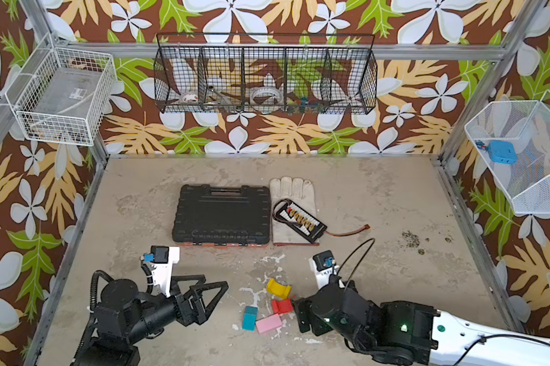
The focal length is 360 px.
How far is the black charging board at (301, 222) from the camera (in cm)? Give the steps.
Real size ≈ 14.7 cm
Opposite edges: (280, 206), (322, 237)
Size in pixels = sqrt((322 - 280)^2 + (237 - 206)^2) = 52 px
Distance from the camera = focal length * real size / size in pixels = 360 * 14.7 / 52 = 101.8 cm
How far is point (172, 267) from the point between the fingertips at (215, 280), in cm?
10.4
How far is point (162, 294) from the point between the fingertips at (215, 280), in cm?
11.0
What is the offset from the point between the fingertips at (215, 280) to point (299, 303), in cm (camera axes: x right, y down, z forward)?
16.1, 2.7, -5.9
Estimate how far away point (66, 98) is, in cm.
86.5
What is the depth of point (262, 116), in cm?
113.8
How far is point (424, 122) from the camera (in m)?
1.162
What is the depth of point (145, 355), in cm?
83.1
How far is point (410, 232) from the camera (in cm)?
104.2
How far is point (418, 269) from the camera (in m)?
0.968
